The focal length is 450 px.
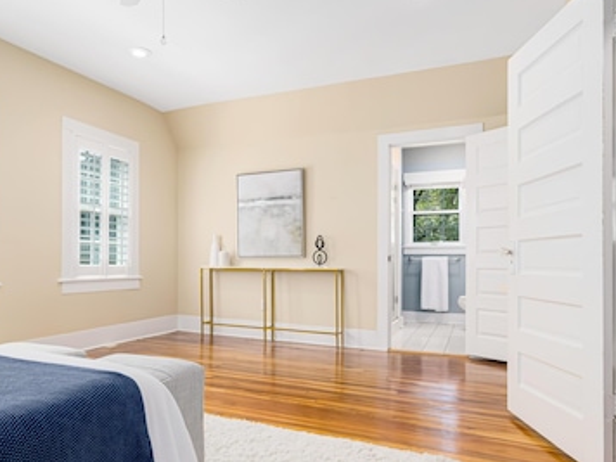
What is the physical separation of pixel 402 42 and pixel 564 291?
2.44 m

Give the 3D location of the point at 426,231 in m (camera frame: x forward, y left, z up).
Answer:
(7.15, -1.78, -0.02)

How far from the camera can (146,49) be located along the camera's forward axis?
12.1 feet

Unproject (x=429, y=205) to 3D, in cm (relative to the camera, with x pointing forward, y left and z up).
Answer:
(715, -182, 38)

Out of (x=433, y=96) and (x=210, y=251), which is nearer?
(x=433, y=96)

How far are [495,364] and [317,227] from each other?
2193 mm

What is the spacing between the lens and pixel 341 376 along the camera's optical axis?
140 inches

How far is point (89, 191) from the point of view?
4382 mm

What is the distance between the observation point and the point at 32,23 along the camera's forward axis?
3283 millimetres

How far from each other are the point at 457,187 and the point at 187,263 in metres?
4.09

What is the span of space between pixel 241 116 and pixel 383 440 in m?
3.87

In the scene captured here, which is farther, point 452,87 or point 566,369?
point 452,87

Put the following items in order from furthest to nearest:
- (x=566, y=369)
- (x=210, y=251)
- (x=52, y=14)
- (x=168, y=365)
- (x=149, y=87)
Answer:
(x=210, y=251), (x=149, y=87), (x=52, y=14), (x=566, y=369), (x=168, y=365)

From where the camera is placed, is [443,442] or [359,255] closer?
[443,442]

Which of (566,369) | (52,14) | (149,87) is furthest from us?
(149,87)

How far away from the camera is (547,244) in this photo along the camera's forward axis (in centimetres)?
238

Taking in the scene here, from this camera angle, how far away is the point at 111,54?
384 centimetres

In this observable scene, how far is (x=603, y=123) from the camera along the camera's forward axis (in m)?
2.01

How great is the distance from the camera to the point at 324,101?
15.6 ft

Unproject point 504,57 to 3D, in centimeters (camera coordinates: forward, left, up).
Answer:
(412, -165, 147)

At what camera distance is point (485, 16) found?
11.3 ft

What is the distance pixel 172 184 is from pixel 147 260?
1073mm

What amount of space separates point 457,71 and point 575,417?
123 inches
